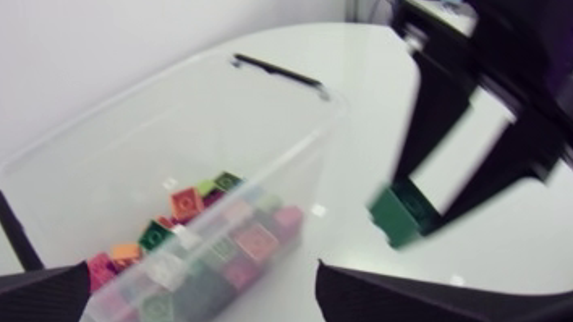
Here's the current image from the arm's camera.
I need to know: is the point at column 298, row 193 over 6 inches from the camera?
yes
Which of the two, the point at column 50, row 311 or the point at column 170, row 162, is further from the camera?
the point at column 170, row 162
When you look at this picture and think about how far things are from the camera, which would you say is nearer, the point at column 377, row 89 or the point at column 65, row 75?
It's the point at column 65, row 75.
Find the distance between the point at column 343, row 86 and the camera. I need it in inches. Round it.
28 inches.
